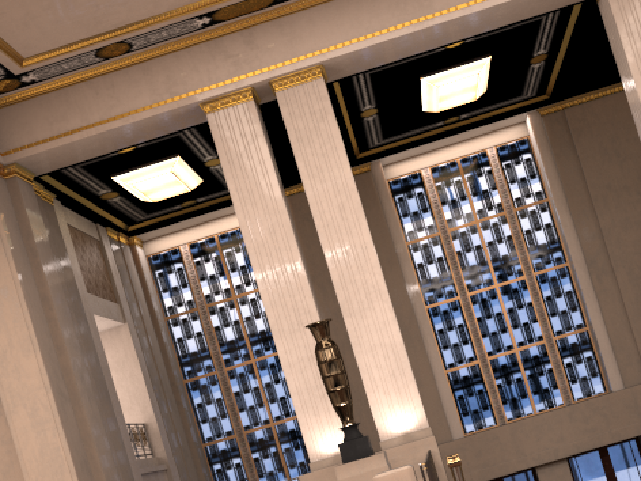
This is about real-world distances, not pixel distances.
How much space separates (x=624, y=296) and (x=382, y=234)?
15.8 ft

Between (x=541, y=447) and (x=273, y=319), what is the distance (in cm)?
788

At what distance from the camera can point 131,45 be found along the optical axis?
16906 millimetres

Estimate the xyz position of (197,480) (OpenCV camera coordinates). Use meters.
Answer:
(-2.40, 4.66, 23.04)

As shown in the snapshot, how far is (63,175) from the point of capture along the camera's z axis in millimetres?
19215

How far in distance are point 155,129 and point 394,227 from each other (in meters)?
7.08

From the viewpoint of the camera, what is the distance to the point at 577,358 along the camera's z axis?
923 inches

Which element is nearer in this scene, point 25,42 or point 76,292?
point 25,42

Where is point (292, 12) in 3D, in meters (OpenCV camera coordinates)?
(-0.37, -3.10, 17.17)

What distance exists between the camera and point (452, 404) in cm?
2299

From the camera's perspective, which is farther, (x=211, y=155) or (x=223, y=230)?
(x=223, y=230)

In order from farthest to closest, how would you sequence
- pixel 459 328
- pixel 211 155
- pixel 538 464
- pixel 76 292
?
1. pixel 459 328
2. pixel 538 464
3. pixel 211 155
4. pixel 76 292

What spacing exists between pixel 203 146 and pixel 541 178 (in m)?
7.55

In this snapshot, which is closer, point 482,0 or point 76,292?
point 482,0

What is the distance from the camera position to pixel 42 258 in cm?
1730

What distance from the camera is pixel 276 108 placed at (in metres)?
18.5

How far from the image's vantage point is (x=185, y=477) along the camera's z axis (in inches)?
875

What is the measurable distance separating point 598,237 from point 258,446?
785cm

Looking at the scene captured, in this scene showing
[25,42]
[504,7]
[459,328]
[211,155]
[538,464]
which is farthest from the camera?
[459,328]

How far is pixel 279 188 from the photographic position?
17007mm

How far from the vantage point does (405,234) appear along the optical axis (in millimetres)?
24159

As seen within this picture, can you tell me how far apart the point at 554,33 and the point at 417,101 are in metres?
2.73

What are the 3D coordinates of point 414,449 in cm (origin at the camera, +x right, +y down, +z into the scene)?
(128, 282, 1600)
